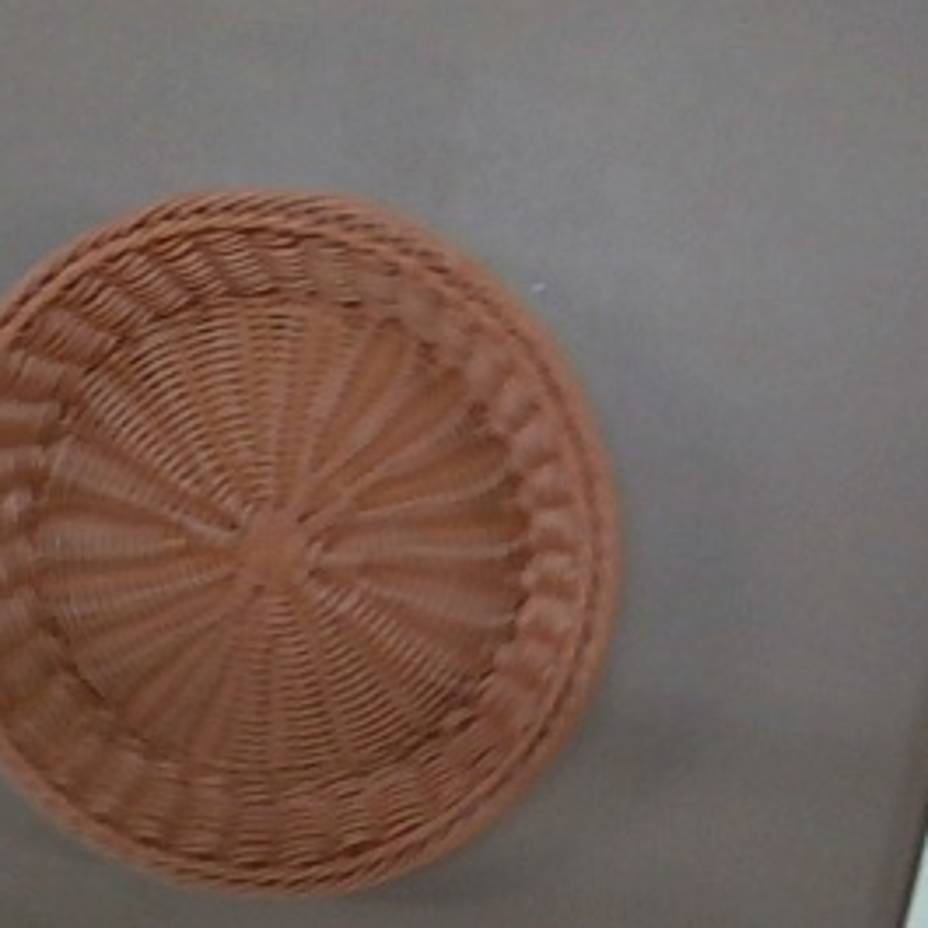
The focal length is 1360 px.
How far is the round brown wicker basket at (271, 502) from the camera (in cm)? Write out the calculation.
Physical size ≈ 28.8 cm
Opposite edges: (267, 194), (267, 891)
Apparent size = 891 − 194 = 697 px
Depth = focal length × physical size ÷ apparent size = 1360 × 28.8 ÷ 697 = 56.2 cm
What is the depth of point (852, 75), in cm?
57.4
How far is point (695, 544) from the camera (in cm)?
61.2
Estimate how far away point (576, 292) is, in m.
0.59
